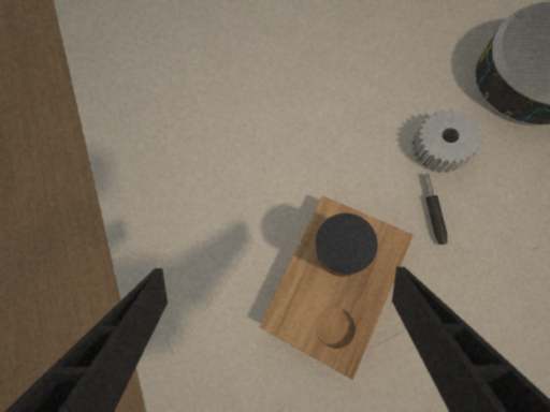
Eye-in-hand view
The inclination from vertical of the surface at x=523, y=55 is 90 degrees.
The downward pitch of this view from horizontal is 74 degrees.
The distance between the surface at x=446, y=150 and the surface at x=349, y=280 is 4.5 inches.
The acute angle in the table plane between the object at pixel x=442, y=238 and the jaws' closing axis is 84 degrees.
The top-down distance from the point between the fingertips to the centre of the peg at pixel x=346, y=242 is 1.5 inches.
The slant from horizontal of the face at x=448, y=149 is 0 degrees.
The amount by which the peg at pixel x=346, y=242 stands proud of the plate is 1.8 inches.
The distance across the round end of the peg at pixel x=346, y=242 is 1.3 inches.
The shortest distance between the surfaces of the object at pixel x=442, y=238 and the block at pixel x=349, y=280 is 0.7 inches.
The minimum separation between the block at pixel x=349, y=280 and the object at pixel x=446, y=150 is 2.2 inches.
